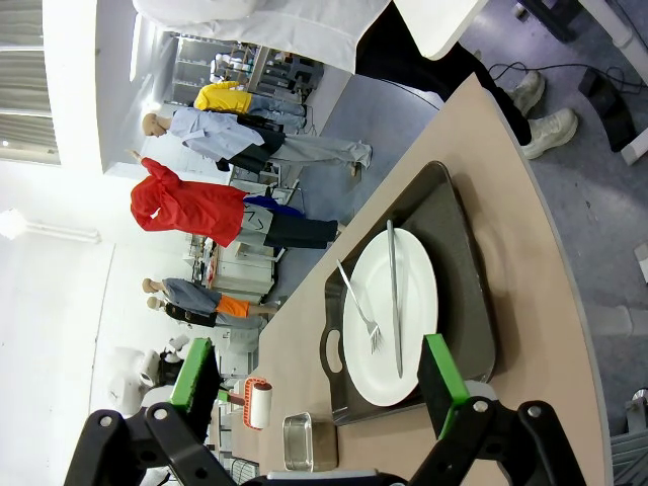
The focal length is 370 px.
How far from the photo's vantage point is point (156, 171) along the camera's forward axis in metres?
2.43

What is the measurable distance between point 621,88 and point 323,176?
2627 millimetres

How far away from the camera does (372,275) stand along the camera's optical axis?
588 millimetres

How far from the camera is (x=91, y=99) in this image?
3.20 metres

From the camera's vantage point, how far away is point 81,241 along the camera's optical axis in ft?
16.20

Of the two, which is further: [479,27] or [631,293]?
[479,27]

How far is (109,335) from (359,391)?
5.39 m

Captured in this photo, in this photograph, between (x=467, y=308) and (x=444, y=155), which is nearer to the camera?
(x=467, y=308)

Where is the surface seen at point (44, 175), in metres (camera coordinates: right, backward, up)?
(-4.039, -4.110, 1.084)

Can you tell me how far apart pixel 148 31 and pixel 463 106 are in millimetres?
4866

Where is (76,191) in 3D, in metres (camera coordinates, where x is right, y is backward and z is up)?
(-3.619, -4.454, 0.862)

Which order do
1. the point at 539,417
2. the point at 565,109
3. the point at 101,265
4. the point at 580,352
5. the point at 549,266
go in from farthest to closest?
the point at 101,265 > the point at 565,109 > the point at 549,266 > the point at 580,352 > the point at 539,417

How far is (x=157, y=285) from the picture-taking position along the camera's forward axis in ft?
12.83

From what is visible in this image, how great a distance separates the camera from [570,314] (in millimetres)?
274

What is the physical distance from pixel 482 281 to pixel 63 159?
5399 mm

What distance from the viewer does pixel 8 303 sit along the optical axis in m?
3.99

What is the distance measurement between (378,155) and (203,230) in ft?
4.13

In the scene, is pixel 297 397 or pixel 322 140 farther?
pixel 322 140

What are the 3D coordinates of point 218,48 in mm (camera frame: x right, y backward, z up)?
(-1688, -5034, 3208)

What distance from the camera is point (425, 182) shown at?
0.49 m

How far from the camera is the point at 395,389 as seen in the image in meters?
0.47

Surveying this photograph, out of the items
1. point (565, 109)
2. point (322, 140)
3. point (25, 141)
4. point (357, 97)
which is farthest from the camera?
point (25, 141)

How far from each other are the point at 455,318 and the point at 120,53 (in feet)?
14.61
